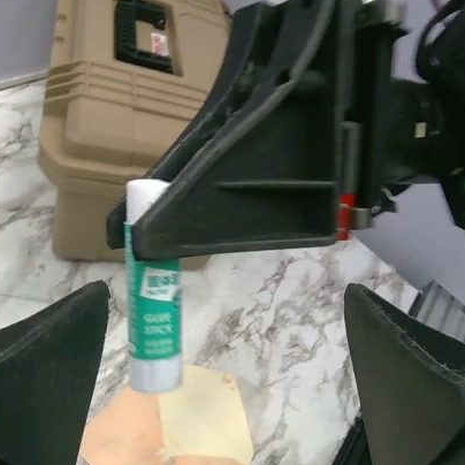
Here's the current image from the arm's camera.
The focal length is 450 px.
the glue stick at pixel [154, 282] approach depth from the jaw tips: 0.6 centimetres
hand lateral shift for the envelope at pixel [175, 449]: left 6.9 centimetres
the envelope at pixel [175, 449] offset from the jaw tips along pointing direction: 5.3 centimetres
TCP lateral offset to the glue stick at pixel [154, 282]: left 2.5 centimetres
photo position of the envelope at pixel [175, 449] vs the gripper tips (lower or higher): lower
